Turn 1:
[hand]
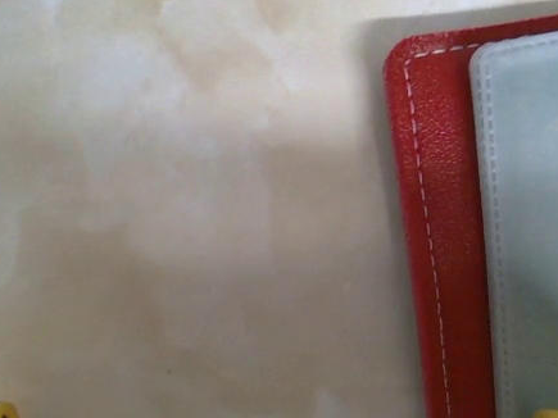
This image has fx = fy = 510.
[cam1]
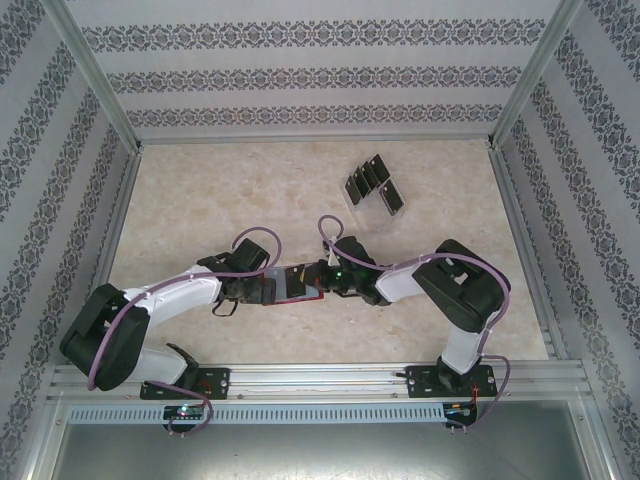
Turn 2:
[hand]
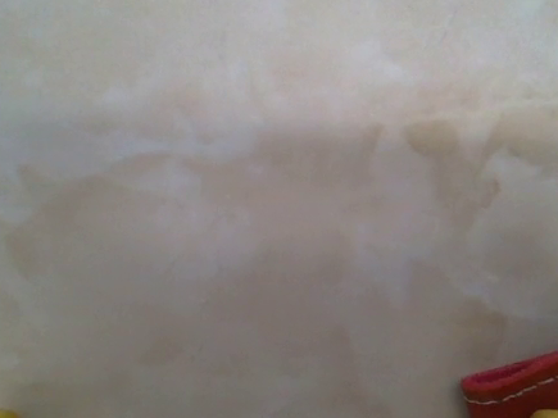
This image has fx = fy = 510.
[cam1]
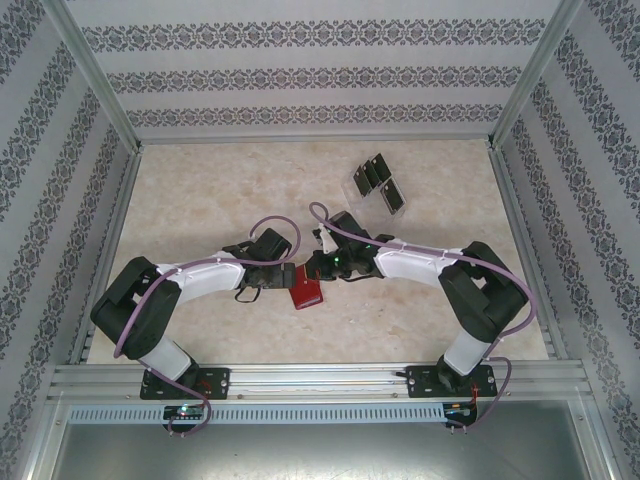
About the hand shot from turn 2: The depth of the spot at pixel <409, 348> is 9.6 cm.
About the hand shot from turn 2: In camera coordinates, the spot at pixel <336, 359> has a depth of 9.5 cm.
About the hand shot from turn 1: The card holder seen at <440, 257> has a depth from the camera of 9.2 cm.
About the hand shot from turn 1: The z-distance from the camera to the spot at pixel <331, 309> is 9.6 cm.
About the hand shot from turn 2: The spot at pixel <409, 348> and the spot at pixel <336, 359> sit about 1.4 cm from each other.
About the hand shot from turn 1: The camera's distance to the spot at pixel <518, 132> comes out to 8.8 cm.
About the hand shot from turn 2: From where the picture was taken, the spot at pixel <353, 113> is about 9.4 cm away.
